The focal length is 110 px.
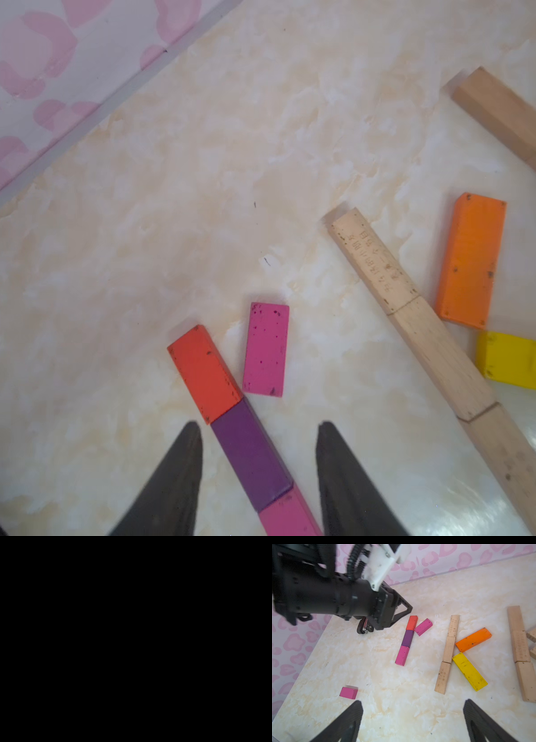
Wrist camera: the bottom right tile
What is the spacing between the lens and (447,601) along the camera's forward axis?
1.321 ft

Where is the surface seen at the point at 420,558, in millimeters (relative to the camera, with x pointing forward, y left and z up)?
(486, -73, 349)

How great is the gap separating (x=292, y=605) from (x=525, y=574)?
568 mm

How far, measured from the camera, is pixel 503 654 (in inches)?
10.29

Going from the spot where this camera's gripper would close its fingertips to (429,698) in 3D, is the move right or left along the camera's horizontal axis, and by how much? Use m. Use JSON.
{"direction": "right", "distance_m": 0.062}

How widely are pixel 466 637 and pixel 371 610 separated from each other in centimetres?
26.0

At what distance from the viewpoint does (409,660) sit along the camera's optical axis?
0.363m

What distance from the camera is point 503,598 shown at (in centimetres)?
32.2

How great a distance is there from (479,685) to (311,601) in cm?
33.2

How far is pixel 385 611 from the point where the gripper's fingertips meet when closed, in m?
0.143

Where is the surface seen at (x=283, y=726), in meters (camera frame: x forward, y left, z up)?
(0.462, 0.471, -0.304)

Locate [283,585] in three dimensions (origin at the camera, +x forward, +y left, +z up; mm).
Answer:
(121, 123, 55)

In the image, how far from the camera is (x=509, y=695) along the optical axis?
0.740 ft

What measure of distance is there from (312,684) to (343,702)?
8.45 inches

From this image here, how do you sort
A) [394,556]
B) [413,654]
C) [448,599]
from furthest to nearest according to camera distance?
1. [448,599]
2. [413,654]
3. [394,556]

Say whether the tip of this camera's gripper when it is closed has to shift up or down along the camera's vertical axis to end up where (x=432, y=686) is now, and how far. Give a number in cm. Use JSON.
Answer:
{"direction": "down", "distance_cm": 5.9}

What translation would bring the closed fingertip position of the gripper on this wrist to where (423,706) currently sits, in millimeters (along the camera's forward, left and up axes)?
(192, -44, -105)

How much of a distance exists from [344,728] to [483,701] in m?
0.284

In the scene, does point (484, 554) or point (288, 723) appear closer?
point (484, 554)

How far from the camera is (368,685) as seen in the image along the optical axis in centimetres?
38.4

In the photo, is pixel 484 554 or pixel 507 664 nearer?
pixel 507 664

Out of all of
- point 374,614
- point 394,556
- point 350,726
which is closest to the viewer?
point 350,726

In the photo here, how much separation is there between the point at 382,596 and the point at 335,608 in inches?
2.66

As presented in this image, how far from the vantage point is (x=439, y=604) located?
413 mm

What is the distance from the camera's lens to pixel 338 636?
586 mm

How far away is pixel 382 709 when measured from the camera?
0.329m

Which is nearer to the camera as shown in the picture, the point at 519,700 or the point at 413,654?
the point at 519,700
